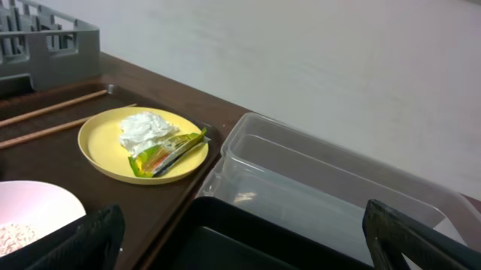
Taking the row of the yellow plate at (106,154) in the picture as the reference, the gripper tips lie below it.
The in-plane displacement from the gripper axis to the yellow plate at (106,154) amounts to 186 mm left and 95 mm down.
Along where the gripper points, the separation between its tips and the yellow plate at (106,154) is 224 mm.
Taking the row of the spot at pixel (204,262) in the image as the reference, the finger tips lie above it.
